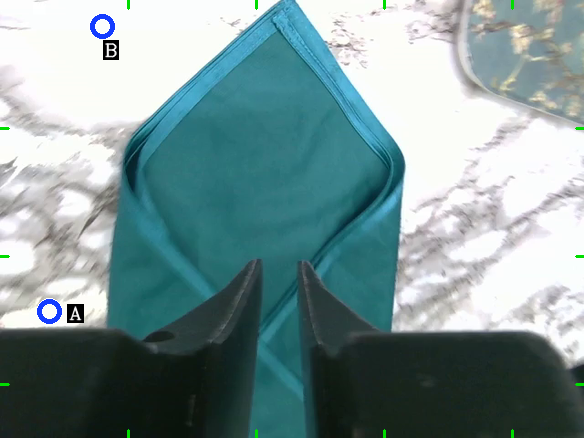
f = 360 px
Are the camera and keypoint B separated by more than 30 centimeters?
No.
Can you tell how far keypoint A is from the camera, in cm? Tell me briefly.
Approximately 21 centimeters.
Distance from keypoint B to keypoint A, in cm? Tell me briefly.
Looks like 17 centimeters.
